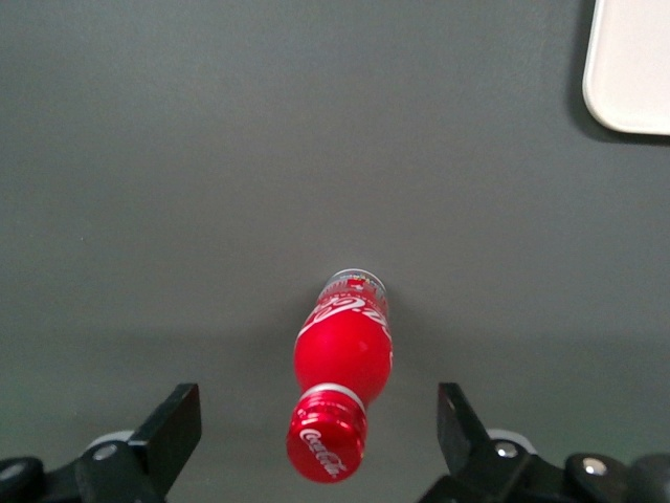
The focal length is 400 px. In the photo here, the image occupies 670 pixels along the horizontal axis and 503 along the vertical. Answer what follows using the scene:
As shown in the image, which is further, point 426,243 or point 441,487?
point 426,243

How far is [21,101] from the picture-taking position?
11.94 inches

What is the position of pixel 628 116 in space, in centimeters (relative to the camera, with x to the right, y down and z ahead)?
(20.4, -9.6, 28.2)

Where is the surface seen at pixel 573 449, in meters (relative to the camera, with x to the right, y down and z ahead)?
(0.193, 0.163, 0.330)

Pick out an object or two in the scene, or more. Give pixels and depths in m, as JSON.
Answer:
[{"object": "bottle", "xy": [344, 355], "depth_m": 0.191}, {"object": "tray", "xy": [633, 72], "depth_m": 0.277}]

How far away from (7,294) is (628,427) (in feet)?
1.71

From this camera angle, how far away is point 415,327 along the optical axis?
318mm

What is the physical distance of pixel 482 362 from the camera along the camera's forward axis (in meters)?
0.32

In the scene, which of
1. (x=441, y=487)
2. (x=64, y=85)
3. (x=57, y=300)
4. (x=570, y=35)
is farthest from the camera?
(x=57, y=300)

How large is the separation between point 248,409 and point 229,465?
0.06m

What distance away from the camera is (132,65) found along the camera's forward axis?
295 millimetres

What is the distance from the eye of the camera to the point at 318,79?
291 millimetres

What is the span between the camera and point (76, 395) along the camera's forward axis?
1.123 ft

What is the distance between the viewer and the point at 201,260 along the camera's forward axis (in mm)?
317

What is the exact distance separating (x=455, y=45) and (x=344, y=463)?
272mm

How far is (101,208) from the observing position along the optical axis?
12.37 inches

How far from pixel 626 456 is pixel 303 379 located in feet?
1.01

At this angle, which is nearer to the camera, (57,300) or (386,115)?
(386,115)
